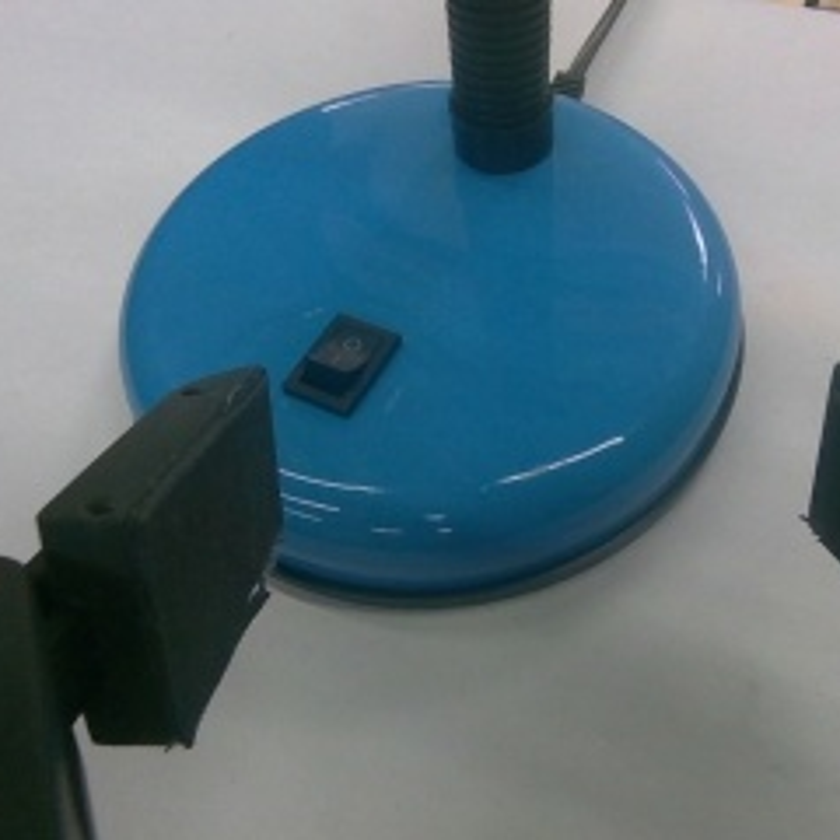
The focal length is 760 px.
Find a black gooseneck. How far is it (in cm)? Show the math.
Pixel: (502, 68)
Edge pixels: (453, 87), (551, 87)
Apparent size = 551 - 453 = 98 px
Physical size ≈ 2.2 cm
Depth = focal length * physical size / apparent size = 760 * 2.2 / 98 = 17.1 cm
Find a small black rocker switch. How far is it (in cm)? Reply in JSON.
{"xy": [344, 362], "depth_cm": 14.8}
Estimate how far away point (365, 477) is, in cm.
13.9
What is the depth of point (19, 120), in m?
0.24
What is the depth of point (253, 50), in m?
0.25
